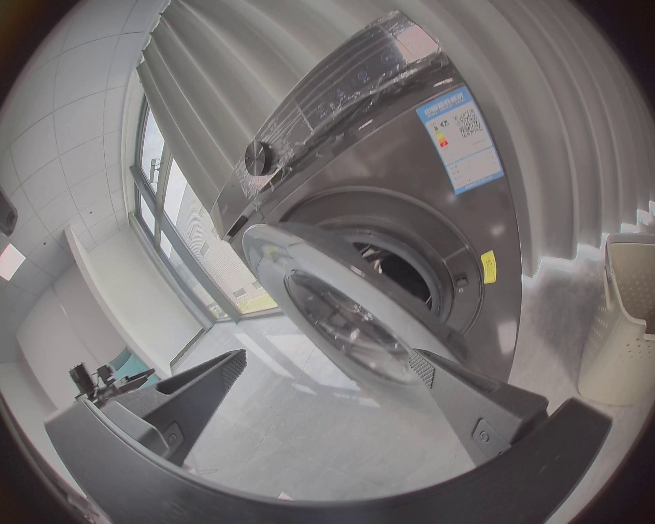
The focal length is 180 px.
Question: what depth is point column 441, row 268 at
No need to be exact. Answer in a sentence.
Answer: Measured from the camera, point column 441, row 268 is 25 cm away.

Question: Tell me how far it is between point column 295, row 348 and point column 434, row 216. No need to be exact. Answer in a sentence.
Answer: Measured point to point, point column 295, row 348 and point column 434, row 216 are 118 cm apart.

Question: Identify whichever of point column 373, row 138 and point column 187, row 319 lies farther from the camera. Answer in a sentence.
Answer: Between point column 373, row 138 and point column 187, row 319, the greater distance from the camera belongs to point column 187, row 319.

Question: By how much does the camera's distance to point column 203, row 266 exceed its distance to point column 454, row 250? No need to be exact. Answer in a sentence.
Answer: Point column 203, row 266 is more remote from the camera than point column 454, row 250 by 195 cm.

Question: need distance point column 187, row 319 to point column 441, row 268
No need to be exact. Answer in a sentence.
Answer: Going straight from point column 187, row 319 to point column 441, row 268 covers 409 cm.

Question: How long would a straight line from point column 454, row 250 to point column 373, row 138 be? No need to be exact. Answer in a sentence.
Answer: The direct distance between point column 454, row 250 and point column 373, row 138 works out to 19 cm.

Question: Does point column 434, row 216 sit beyond the 30 cm mark from the camera?
Answer: no

Question: Where along the depth axis is point column 295, row 348, counting from the camera? No need to be exact. Answer in a sentence.
Answer: Seen from the camera, point column 295, row 348 lies at a depth of 113 cm.

